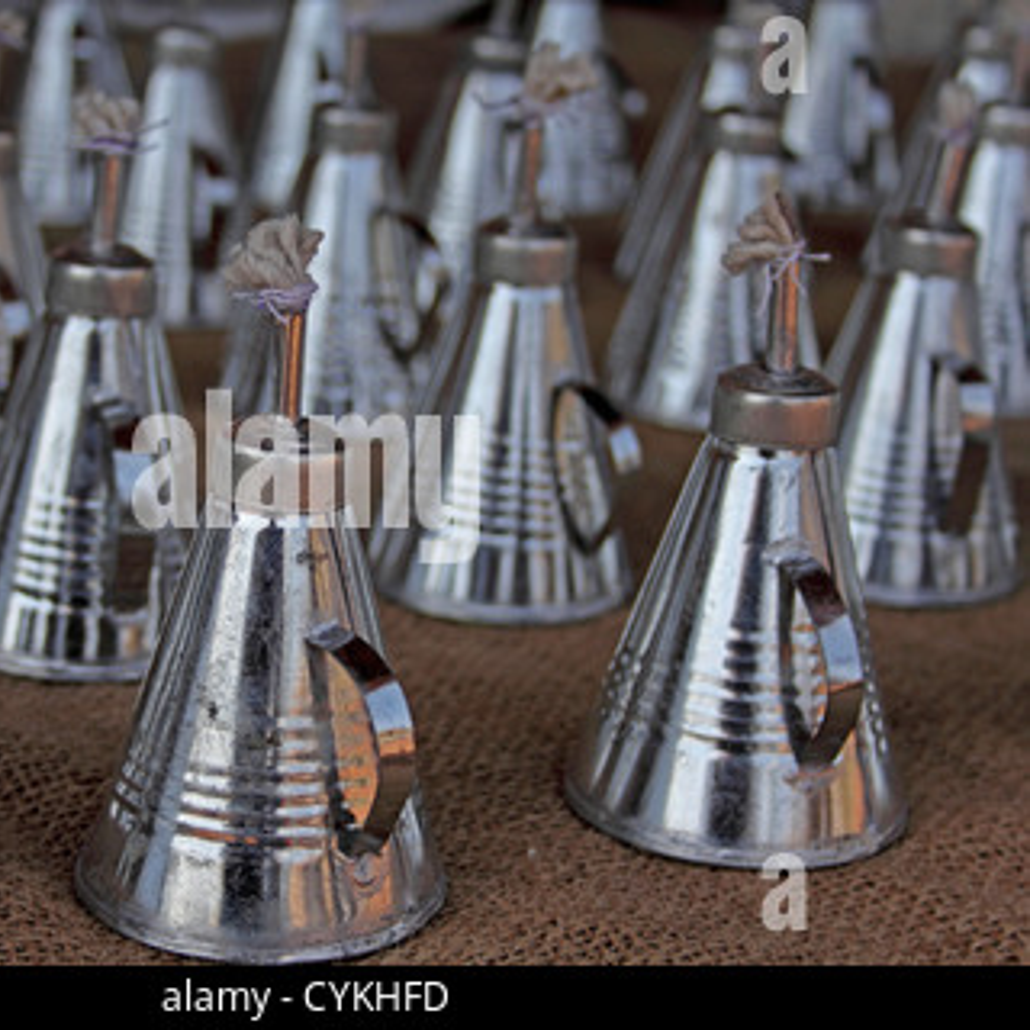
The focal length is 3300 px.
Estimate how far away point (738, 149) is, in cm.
101.4
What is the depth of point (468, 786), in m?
0.761
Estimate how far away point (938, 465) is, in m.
0.879
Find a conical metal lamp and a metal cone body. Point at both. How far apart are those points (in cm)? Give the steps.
Conical metal lamp: at (268, 719), depth ≈ 66.0 cm
Metal cone body: at (748, 658), depth ≈ 71.5 cm
Difference across the image ≈ 10.4 cm
Depth difference = 71.5 − 66.0 = 5.5 cm
Distance = √(difference across the image² + depth difference²) = √(10.4² + 5.5²) = 11.8 cm
